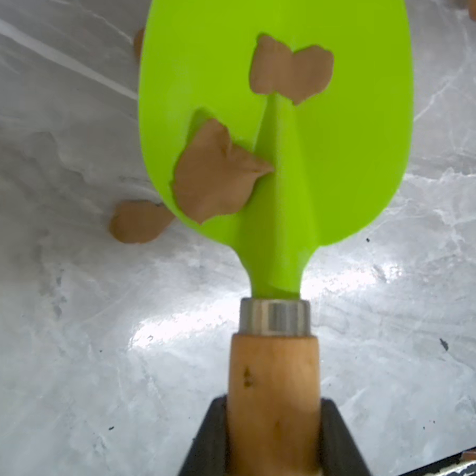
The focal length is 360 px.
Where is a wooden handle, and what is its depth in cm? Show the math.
Position in the image: (274, 399)
Endpoints: (228, 437), (318, 440)
Size in pixels = √((318 − 228)² + (440 − 437)²) = 90 px
Real size ≈ 1.9 cm
Distance = focal length × real size ÷ size in pixels = 360 × 1.9 ÷ 90 = 7.6 cm
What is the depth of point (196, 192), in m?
0.09
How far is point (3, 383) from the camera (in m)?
0.16
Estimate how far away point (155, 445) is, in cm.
18.3
